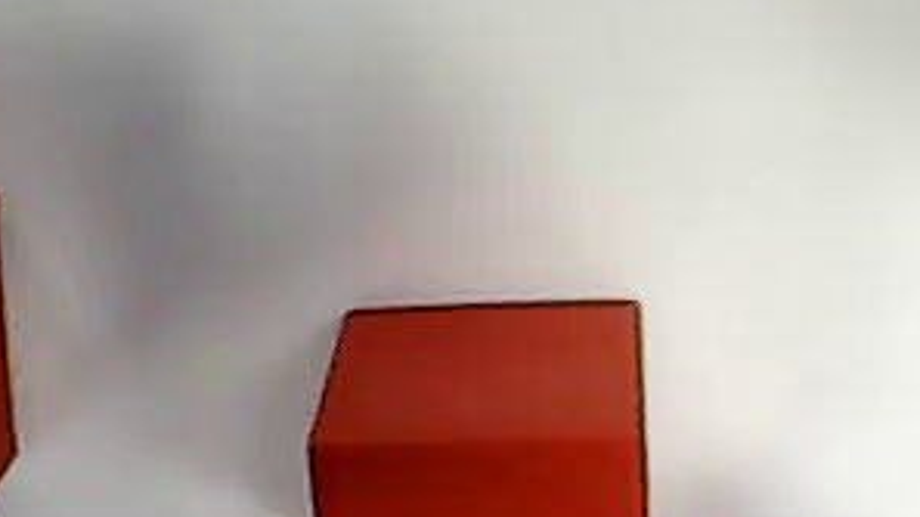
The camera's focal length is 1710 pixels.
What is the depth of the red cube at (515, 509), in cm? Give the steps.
Real span ≈ 2.0 cm
Endpoints: (318, 516), (647, 505)
Apparent span = √((647 - 318)² + (516 - 505)²) = 329 px
Distance = focal length × real span / apparent span = 1710 × 2.0 / 329 = 10.4 cm
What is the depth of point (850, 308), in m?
0.115
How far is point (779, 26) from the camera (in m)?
0.108
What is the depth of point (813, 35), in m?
0.108
